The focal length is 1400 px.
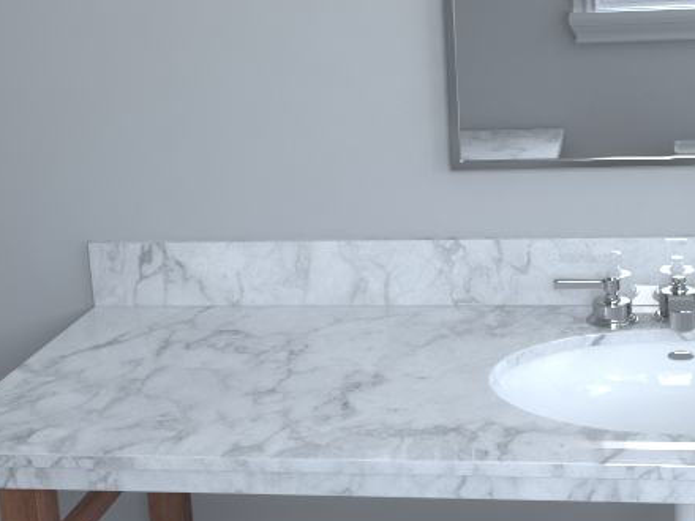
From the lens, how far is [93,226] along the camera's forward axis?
2357 millimetres

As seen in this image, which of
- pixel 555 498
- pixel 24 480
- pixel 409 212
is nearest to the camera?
pixel 555 498

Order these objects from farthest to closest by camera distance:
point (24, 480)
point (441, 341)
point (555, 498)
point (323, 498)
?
point (323, 498), point (441, 341), point (24, 480), point (555, 498)

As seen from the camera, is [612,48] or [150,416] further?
[612,48]

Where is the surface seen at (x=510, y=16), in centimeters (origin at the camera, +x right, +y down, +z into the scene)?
(25, -37, 210)

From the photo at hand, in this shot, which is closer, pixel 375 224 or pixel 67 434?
pixel 67 434

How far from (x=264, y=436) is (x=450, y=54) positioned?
27.6 inches

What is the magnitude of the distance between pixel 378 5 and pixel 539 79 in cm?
28

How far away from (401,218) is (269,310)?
264 mm

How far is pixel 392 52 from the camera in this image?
218 centimetres

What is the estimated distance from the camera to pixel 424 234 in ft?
7.36

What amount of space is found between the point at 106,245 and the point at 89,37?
0.34 m

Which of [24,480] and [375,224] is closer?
[24,480]

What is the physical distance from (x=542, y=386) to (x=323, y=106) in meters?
0.57

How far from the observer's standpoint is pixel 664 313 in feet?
6.88

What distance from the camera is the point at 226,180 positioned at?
2.29m

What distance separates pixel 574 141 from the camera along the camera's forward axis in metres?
2.13

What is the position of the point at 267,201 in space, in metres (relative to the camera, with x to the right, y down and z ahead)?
(-0.13, -0.10, 2.28)

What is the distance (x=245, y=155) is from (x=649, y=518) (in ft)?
2.91

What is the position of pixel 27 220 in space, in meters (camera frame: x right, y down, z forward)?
(-0.54, -0.07, 2.38)

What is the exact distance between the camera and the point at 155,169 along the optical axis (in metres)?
2.31

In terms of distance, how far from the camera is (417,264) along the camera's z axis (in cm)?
224

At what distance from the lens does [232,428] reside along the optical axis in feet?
5.88
